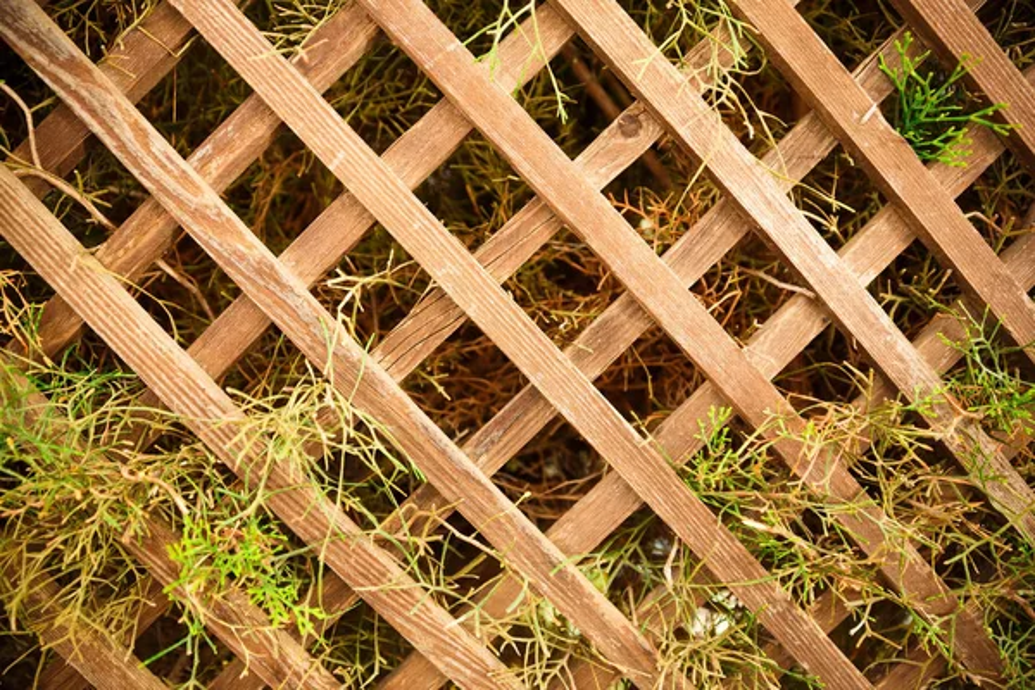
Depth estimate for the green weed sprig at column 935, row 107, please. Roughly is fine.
58 centimetres.
